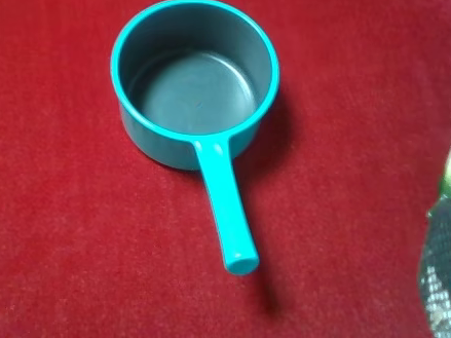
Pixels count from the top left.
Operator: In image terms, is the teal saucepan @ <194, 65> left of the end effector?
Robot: no
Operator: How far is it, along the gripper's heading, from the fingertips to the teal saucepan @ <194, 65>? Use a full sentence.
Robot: The forward offset of the teal saucepan @ <194, 65> from the gripper's fingertips along the approach axis is 0.35 m.
